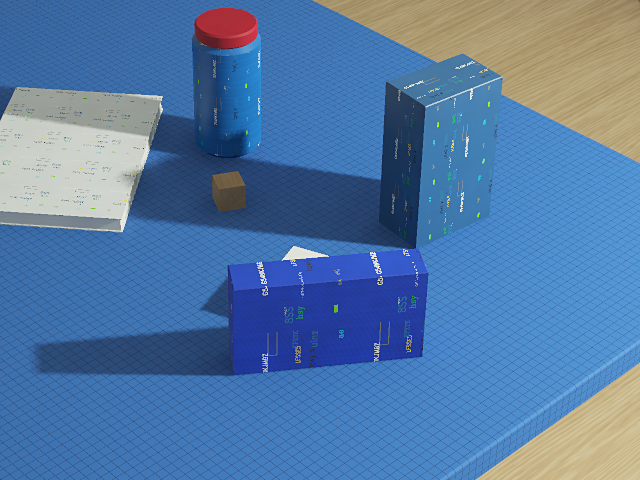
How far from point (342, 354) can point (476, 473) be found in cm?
16.1

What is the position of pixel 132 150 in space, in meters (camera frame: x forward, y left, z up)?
(1.647, 0.195, 0.093)

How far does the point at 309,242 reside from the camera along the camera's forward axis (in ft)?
5.08

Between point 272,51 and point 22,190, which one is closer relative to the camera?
point 22,190

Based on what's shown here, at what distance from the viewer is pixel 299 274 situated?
1347mm

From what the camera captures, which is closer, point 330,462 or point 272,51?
point 330,462

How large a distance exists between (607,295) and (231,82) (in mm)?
434

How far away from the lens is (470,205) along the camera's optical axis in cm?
156.1

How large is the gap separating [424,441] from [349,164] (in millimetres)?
427

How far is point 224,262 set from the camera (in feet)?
4.98

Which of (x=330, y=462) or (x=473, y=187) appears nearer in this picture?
(x=330, y=462)

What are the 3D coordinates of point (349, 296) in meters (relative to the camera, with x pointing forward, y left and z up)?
(1.354, -0.025, -0.048)

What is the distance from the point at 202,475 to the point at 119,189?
0.40 m

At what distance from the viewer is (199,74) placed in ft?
5.31

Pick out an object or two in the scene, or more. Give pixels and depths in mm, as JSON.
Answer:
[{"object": "block", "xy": [228, 191], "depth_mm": 1576}]

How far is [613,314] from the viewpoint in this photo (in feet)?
4.80

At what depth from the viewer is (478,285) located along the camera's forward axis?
1496mm

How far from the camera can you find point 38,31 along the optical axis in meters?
1.89
